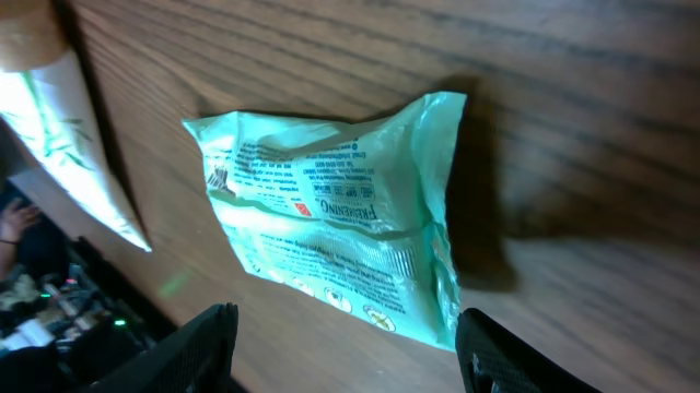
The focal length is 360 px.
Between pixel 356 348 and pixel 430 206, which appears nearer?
pixel 430 206

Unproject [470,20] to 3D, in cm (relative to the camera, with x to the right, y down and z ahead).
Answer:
(2.8, -4.0, 8.1)

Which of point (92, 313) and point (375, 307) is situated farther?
point (92, 313)

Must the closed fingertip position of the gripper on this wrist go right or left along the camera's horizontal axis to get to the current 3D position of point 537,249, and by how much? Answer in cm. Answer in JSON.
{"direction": "right", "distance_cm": 5.4}

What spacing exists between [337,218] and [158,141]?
0.477ft

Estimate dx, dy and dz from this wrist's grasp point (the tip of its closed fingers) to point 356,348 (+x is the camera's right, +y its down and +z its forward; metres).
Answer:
(0.005, 0.049, 0.097)

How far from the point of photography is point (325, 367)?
0.752 ft

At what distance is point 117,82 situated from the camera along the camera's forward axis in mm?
195

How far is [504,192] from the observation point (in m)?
0.10

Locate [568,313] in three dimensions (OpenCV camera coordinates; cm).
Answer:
(6.6, 3.5, 10.5)

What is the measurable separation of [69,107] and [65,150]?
3.1 cm

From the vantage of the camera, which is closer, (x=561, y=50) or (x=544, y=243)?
(x=561, y=50)

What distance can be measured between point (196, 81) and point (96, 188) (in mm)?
149

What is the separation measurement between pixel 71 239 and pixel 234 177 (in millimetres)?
565

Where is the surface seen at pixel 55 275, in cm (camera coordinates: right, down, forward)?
(-116.4, 32.3, 140.2)

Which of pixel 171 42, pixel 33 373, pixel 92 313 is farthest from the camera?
pixel 92 313

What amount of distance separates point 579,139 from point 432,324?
0.209 feet

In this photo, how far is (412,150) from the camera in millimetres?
89

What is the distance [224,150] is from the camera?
0.14 meters

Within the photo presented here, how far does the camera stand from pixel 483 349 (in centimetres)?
7.7

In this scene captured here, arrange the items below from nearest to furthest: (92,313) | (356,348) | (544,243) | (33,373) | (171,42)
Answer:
(544,243) < (171,42) < (356,348) < (33,373) < (92,313)

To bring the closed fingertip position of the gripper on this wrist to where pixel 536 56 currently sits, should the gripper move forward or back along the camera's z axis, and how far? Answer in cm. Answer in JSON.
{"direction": "back", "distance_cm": 1.8}

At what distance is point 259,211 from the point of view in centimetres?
13.4

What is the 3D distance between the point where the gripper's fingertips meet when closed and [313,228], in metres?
0.04

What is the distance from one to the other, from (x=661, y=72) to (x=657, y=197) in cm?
2.7

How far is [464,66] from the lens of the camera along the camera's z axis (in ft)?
0.28

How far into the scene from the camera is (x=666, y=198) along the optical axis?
2.99 inches
